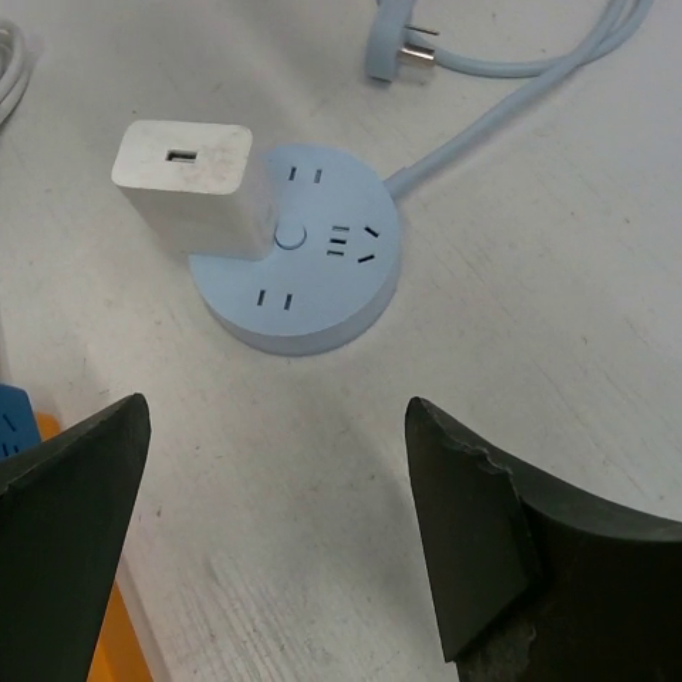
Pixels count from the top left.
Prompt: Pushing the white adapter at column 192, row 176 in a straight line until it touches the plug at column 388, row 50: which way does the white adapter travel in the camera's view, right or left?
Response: right

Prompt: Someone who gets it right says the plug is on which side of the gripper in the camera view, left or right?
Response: right

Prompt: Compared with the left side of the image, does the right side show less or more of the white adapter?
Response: less

